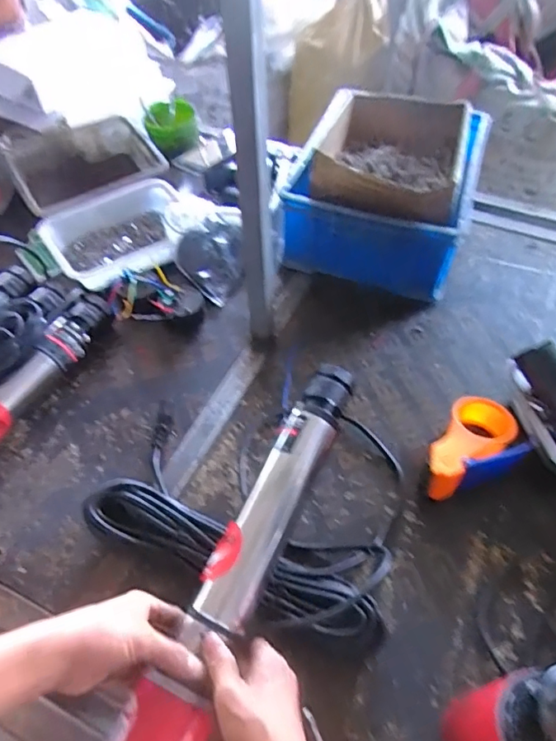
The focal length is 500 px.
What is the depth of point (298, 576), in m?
0.572
